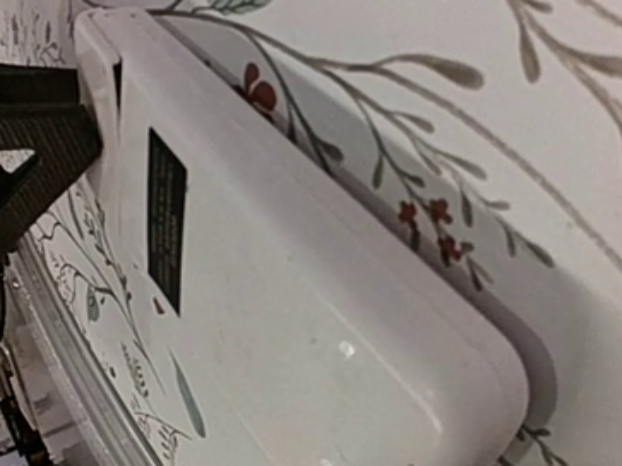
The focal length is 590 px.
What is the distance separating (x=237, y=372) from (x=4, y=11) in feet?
1.018

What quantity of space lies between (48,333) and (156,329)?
249 millimetres

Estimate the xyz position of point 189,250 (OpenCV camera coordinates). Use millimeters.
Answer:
(-23, 3, 107)

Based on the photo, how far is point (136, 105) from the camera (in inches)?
4.45

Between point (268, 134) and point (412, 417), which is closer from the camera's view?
point (412, 417)

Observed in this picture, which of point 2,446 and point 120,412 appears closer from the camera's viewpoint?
point 120,412

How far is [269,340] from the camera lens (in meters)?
0.090

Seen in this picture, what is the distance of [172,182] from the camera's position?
0.349 ft

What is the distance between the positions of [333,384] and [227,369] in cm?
3.6

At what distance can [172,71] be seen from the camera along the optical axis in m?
0.110

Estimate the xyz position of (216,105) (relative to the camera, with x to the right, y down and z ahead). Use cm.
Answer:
(-1.7, -2.3, 10.2)

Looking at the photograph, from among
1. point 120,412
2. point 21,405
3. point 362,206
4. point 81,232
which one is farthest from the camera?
point 21,405

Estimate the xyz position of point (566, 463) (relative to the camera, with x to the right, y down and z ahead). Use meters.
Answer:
(0.035, 0.033, 0.072)

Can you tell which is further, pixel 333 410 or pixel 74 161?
pixel 74 161

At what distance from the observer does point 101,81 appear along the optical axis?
12.6cm

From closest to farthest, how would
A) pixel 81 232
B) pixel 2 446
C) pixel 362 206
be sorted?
pixel 362 206, pixel 81 232, pixel 2 446

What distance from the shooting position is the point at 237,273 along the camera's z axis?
9.3cm

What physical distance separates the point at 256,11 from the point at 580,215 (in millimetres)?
70

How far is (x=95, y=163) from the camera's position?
14.7cm

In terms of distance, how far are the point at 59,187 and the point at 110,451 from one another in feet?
0.812

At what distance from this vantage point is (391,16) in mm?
78

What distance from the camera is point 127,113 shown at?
119 mm

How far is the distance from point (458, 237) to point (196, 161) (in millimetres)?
45
